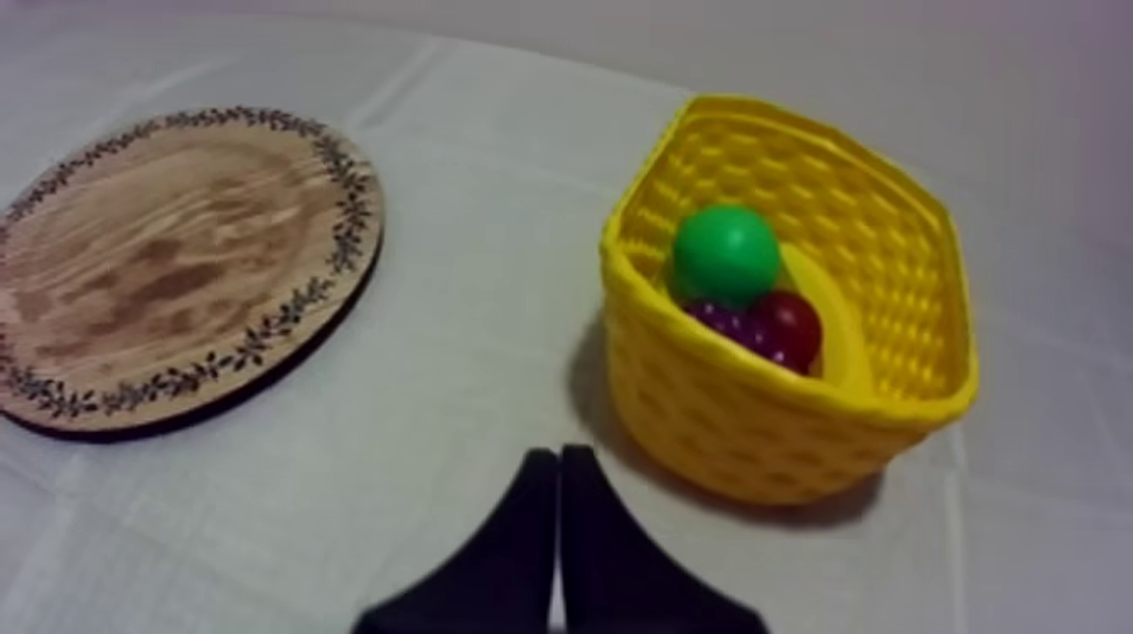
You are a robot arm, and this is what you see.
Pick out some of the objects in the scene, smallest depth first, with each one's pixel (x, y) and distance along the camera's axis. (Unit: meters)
1. yellow basket: [734, 424], 0.258 m
2. green ball: [727, 255], 0.333 m
3. red plastic fruit: [793, 321], 0.333 m
4. round wooden board: [166, 267], 0.340 m

